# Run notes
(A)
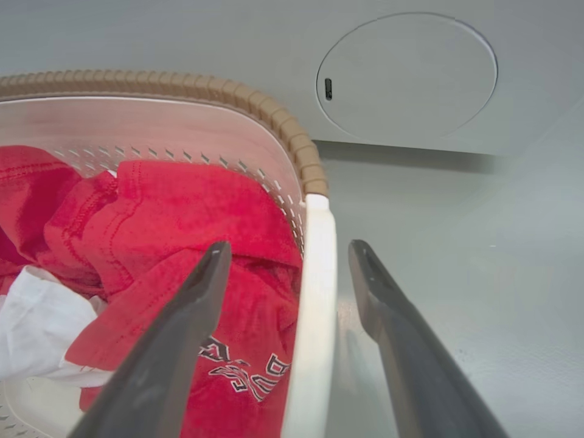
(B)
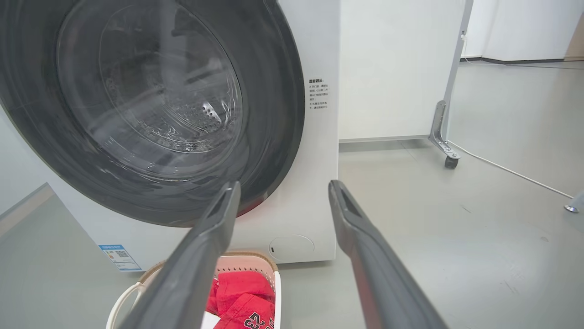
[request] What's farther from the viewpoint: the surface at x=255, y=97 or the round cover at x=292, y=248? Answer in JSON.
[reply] {"estimate": "round cover at x=292, y=248"}
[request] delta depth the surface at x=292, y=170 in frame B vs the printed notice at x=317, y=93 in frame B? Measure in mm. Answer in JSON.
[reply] {"estimate_mm": 75}
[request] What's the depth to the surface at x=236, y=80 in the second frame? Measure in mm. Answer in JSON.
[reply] {"estimate_mm": 356}
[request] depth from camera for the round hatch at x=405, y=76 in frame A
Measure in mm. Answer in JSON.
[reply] {"estimate_mm": 200}
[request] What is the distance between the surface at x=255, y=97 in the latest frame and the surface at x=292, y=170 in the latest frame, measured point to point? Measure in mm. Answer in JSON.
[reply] {"estimate_mm": 152}
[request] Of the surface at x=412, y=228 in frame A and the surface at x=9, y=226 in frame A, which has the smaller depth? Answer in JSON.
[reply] {"estimate": "surface at x=9, y=226 in frame A"}
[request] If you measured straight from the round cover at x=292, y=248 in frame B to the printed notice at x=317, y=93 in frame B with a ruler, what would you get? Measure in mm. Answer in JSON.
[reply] {"estimate_mm": 378}
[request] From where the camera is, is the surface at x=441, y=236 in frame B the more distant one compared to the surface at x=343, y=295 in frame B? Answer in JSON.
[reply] {"estimate": true}
